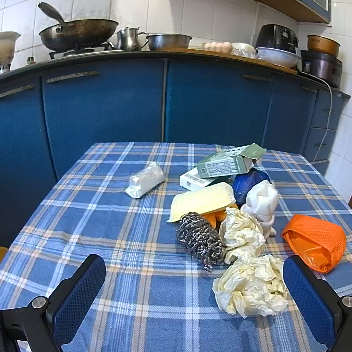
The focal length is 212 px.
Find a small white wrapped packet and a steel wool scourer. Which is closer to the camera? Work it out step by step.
Small white wrapped packet: at (146, 180), depth ≈ 32.3 cm
Steel wool scourer: at (198, 240), depth ≈ 21.5 cm
Compare the depths: 21.5 < 32.3
Closer: steel wool scourer
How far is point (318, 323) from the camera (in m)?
0.063
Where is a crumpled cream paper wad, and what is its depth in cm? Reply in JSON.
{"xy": [252, 285], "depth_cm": 16.7}
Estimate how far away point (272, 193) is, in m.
0.232
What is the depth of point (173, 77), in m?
0.594
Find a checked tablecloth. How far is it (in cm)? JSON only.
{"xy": [131, 320], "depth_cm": 16.4}
